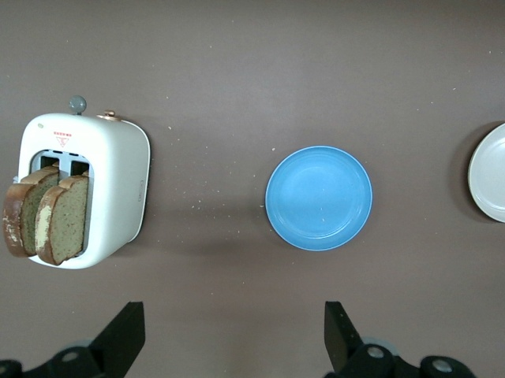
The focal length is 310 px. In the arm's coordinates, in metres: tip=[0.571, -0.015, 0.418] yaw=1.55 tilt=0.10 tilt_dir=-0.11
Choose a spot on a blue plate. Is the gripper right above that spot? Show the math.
Blue plate: at (318, 196)
Where the gripper would land: (251, 184)
Error right in the image ≈ 0.127 m
Error up in the image ≈ -0.025 m
Image right, in the arm's axes = (cos(yaw), sin(yaw)) = (cos(1.55), sin(1.55)) = (0.021, 1.000)
Image up, in the arm's axes = (-sin(yaw), cos(yaw)) = (-1.000, 0.021)
Move = error right × image right + error up × image up = 0.127 × (0.021, 1.000) + (-0.025) × (-1.000, 0.021) = (0.028, 0.126) m
Goal = tip + move = (0.571, -0.015) + (0.028, 0.126) = (0.599, 0.111) m
Distance to move = √(0.028² + 0.126²) = 0.129 m
Lined up (within 0.02 m)? 0.129 ≥ 0.02, so no
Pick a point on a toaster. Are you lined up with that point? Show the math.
Toaster: at (95, 184)
Where the gripper would land: (251, 184)
Error right in the image ≈ -0.212 m
Error up in the image ≈ 0.029 m
Image right, in the arm's axes = (cos(yaw), sin(yaw)) = (cos(1.55), sin(1.55)) = (0.021, 1.000)
Image up, in the arm's axes = (-sin(yaw), cos(yaw)) = (-1.000, 0.021)
Move = error right × image right + error up × image up = -0.212 × (0.021, 1.000) + 0.029 × (-1.000, 0.021) = (-0.033, -0.211) m
Goal = tip + move = (0.571, -0.015) + (-0.033, -0.211) = (0.538, -0.226) m
Distance to move = √((-0.033)² + (-0.211)²) = 0.214 m
Lined up (within 0.02 m)? 0.214 ≥ 0.02, so no
